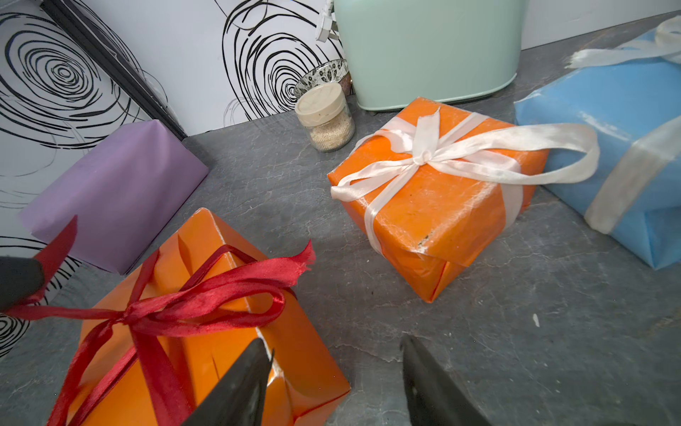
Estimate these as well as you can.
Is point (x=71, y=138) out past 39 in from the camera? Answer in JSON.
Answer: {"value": false}
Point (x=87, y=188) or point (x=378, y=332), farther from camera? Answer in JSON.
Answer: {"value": "point (x=87, y=188)"}
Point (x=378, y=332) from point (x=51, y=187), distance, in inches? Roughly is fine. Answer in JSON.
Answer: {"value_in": 24}
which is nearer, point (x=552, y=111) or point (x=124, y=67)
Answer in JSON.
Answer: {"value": "point (x=552, y=111)"}
